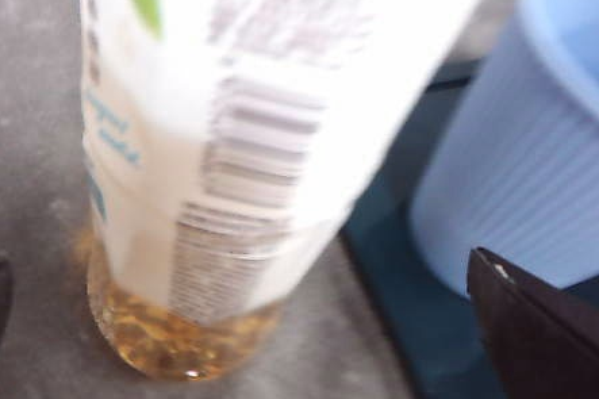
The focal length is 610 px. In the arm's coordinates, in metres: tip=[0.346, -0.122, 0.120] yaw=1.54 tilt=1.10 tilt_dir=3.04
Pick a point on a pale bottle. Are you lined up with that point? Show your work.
Pale bottle: pixel (246, 96)
Going straight down, the gripper lands at: (247, 270)
Error right in the image ≈ -0.007 m
Error up in the image ≈ -0.001 m
Image right, in the arm's axes = (cos(yaw), sin(yaw)) = (cos(1.54), sin(1.54)) = (0.031, 1.000)
Image up, in the arm's axes = (-sin(yaw), cos(yaw)) = (-1.000, 0.031)
Move = error right × image right + error up × image up = -0.007 × (0.031, 1.000) + (-0.001) × (-1.000, 0.031) = (0.001, -0.007) m
New position = tip + move = (0.346, -0.122) + (0.001, -0.007) = (0.347, -0.129) m
Length of the move = √(0.001² + (-0.007)²) = 0.007 m
Lined up (within 0.02 m)? 0.007 < 0.02, so yes
